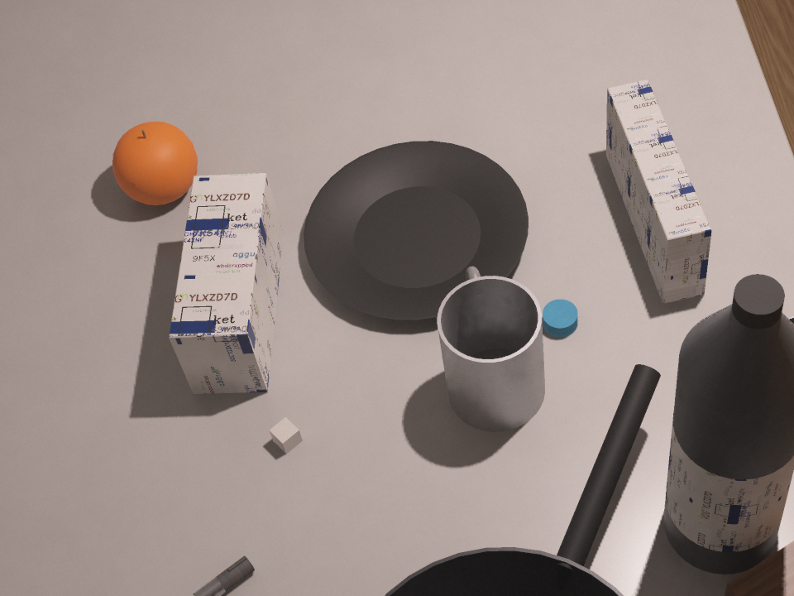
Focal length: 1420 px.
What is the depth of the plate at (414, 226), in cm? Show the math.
Physical span ≈ 20.3 cm
Opposite edges: (319, 280), (508, 174)
Span in pixels = √((508 - 319)² + (280 - 174)²) = 217 px
Distance from the camera = focal length × physical span / span in pixels = 1420 × 20.3 / 217 = 132.8 cm
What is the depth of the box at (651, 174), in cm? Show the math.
Physical span ≈ 19.9 cm
Opposite edges: (618, 86), (698, 295)
Span in pixels = √((698 - 618)² + (295 - 86)²) = 224 px
Distance from the camera = focal length × physical span / span in pixels = 1420 × 19.9 / 224 = 126.2 cm
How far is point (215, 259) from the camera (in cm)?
120.5
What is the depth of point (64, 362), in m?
1.271
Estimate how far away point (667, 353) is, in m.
1.209
